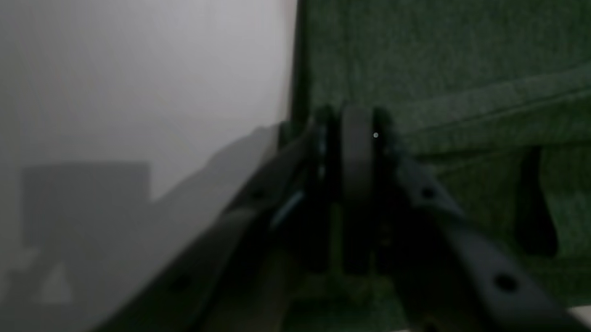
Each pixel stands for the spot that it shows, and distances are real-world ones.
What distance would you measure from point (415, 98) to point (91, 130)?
0.13 meters

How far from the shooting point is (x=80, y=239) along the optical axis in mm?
180

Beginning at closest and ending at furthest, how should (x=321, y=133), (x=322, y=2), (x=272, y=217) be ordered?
(x=272, y=217), (x=321, y=133), (x=322, y=2)

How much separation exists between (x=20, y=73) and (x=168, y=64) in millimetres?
57

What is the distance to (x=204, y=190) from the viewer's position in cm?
17.4

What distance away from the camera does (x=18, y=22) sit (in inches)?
6.46

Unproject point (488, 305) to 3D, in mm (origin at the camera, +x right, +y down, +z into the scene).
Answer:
(28, 20, 55)

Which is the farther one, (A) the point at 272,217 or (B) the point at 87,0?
(B) the point at 87,0

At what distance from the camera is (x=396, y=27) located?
0.522 ft

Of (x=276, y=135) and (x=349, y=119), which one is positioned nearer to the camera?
(x=349, y=119)

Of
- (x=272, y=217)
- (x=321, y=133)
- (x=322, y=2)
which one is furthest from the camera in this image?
(x=322, y=2)

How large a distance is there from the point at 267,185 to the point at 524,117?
12.9 centimetres

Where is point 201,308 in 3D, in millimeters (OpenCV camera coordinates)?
(-13, 20, 59)

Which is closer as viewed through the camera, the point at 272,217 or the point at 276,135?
the point at 272,217

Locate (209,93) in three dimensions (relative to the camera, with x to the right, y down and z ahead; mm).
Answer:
(-34, -29, 165)

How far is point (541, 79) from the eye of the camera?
159 millimetres

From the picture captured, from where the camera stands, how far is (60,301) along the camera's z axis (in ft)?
0.61

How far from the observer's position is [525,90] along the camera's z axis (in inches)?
6.25

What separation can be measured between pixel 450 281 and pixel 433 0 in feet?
0.43

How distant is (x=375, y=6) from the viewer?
157mm

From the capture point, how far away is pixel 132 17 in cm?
16.1

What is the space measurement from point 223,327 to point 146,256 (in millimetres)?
130

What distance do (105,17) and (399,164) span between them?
134mm
